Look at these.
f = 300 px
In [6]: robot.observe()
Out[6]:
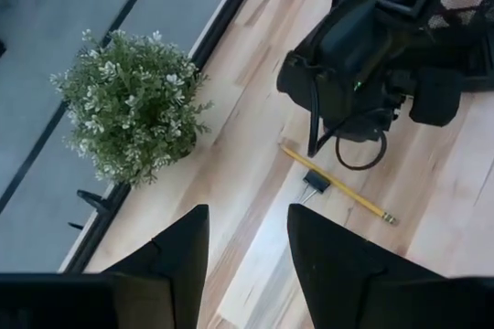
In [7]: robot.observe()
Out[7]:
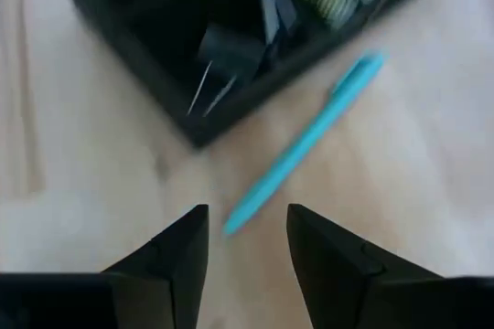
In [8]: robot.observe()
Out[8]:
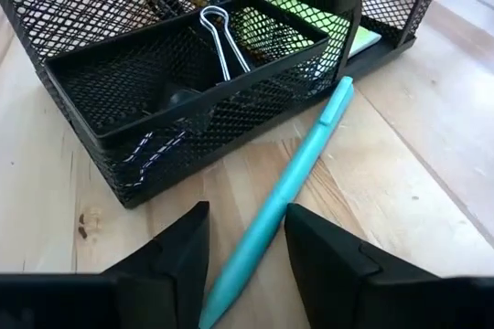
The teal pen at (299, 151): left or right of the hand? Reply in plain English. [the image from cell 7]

It's right for the teal pen at (299, 151).

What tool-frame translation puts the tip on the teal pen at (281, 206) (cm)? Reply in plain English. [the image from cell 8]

You'd move 1.1 cm to the right, 0.5 cm up and 0.2 cm forward.

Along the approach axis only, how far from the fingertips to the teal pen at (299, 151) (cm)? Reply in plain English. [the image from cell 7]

The teal pen at (299, 151): 4.8 cm.

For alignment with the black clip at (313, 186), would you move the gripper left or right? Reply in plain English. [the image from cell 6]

Confirmed: right.

